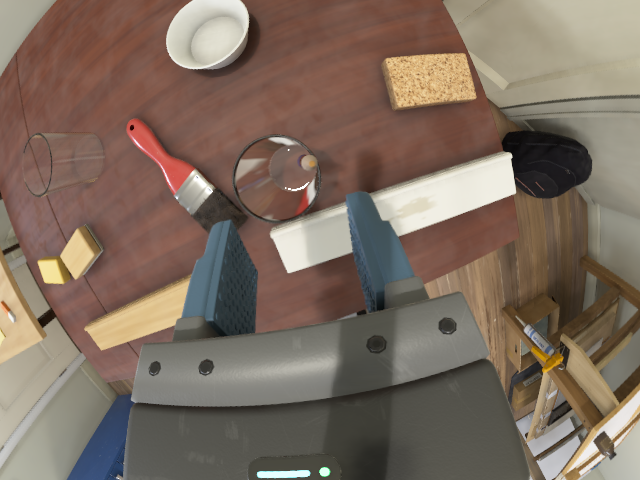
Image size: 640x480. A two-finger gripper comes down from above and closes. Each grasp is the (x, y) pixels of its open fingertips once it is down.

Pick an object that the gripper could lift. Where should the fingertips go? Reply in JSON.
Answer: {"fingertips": [[418, 51], [434, 113]]}

